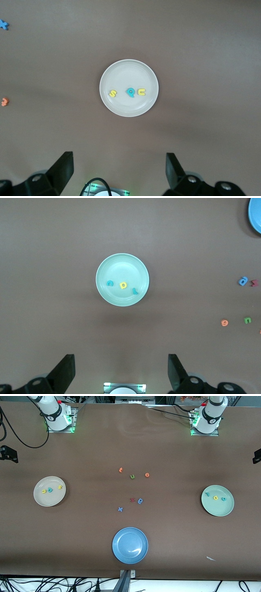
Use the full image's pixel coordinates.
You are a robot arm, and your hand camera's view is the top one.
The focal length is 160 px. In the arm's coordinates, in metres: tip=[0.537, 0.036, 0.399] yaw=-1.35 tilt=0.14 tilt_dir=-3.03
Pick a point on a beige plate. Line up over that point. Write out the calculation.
Beige plate: at (129, 87)
Spot straight below the gripper: (128, 86)
Offset right in the image ≈ 0.002 m
Offset up in the image ≈ -0.003 m
Image right, in the arm's axes = (cos(yaw), sin(yaw)) = (cos(-1.35), sin(-1.35)) = (0.219, -0.976)
Image up, in the arm's axes = (-sin(yaw), cos(yaw)) = (0.976, 0.219)
Move = offset right * image right + offset up * image up = 0.002 * (0.219, -0.976) + (-0.003) * (0.976, 0.219) = (-0.002, -0.003) m
New position = tip + move = (0.537, 0.036) + (-0.002, -0.003) = (0.535, 0.033) m
Length of the move = sqrt((-0.002)^2 + (-0.003)^2) = 0.004 m
Lined up already (within 0.02 m)? 0.004 < 0.02, so yes
